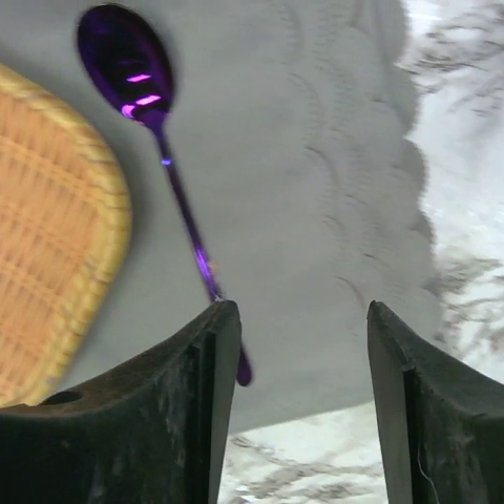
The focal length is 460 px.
<question>Taking leftward in the camera view as positive, is the sideways position of the spoon seen at (122,53) minus that of the gripper positive or negative?
Options: negative | positive</question>
<answer>positive</answer>
<question>Would moving the gripper right in the camera's view bring it closer to the spoon seen at (122,53)?
Options: yes | no</question>
<answer>no</answer>
<question>If the left half of the photo were blacked out, could you still see the part of the wicker plate seen at (2,205)?
Options: yes | no</question>
<answer>no</answer>
<question>Dragging the wicker plate seen at (2,205) to the left in the image: away from the centre or toward the centre?
Options: away from the centre | toward the centre</question>
<answer>away from the centre</answer>
